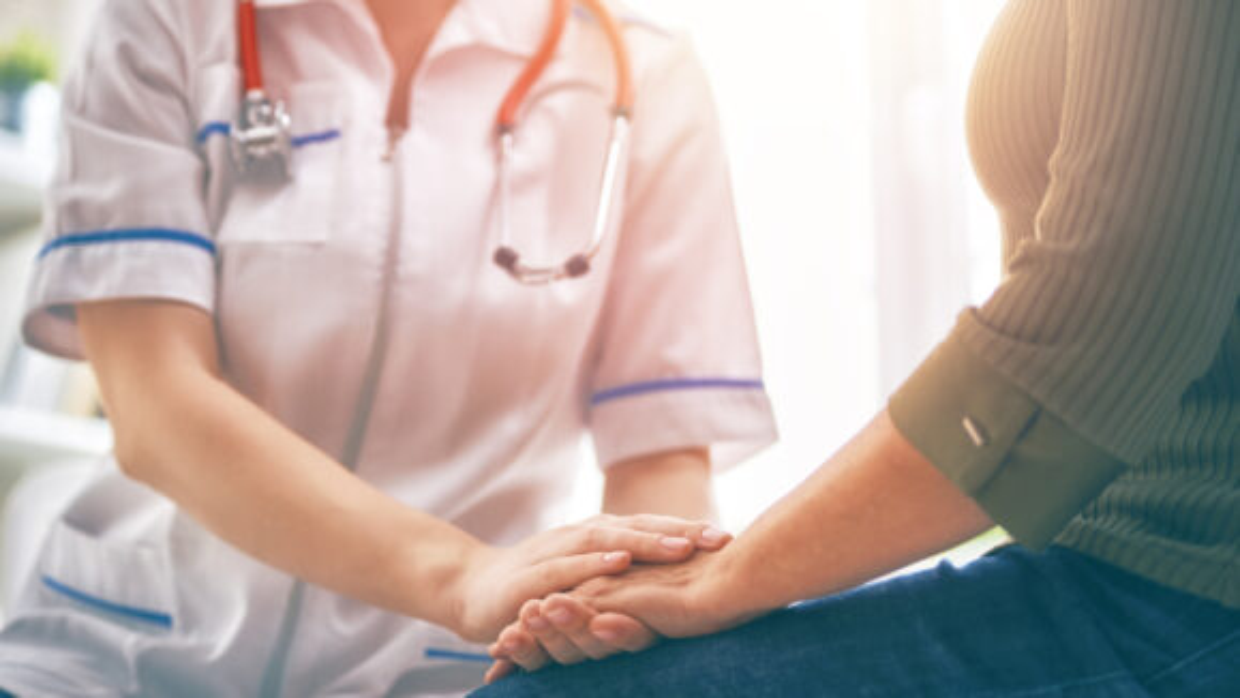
Prompt: How far off is the sleeve cuff seen at <999, 444> from whoever took this picture? Use a full sentence.
Response: Along the camera's viewing axis, the sleeve cuff seen at <999, 444> is 0.86 meters out.

Prompt: Is point <195, 43> nearer to the camera than point <757, 559>, or the other way round? Use a full sentence.
Response: Comparing how far point <757, 559> and point <195, 43> are from the camera, the nearer is point <757, 559>.

Prompt: The stethoscope chest piece — depth? Use a full sentence.
Response: Looking through the camera, the stethoscope chest piece is about 1.25 meters away.

Prompt: What's the distance to point <435, 264> from the camera position? Use a full sentence.
Response: The depth of point <435, 264> is 1.28 meters.

Prompt: How far does point <236, 236> lie from the point of view of this shot? Use a full sentence.
Response: Seen from the camera, point <236, 236> lies at a depth of 1.26 meters.

Prompt: Between the sleeve cuff seen at <999, 444> and the stethoscope chest piece seen at <262, 135>, how far is it? Use a full sentence.
Response: Taking depth into account, the stethoscope chest piece seen at <262, 135> and the sleeve cuff seen at <999, 444> are 0.66 meters apart.

